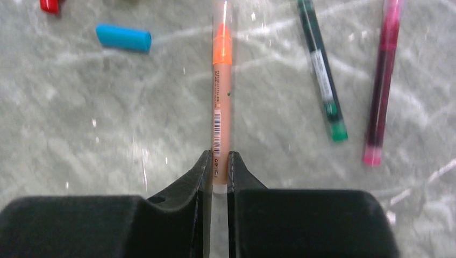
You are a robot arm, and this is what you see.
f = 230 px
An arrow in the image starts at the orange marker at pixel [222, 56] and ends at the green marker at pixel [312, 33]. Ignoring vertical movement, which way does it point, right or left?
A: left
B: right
B: right
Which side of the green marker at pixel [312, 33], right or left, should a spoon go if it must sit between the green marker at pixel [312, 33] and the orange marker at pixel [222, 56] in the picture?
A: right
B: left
B: left
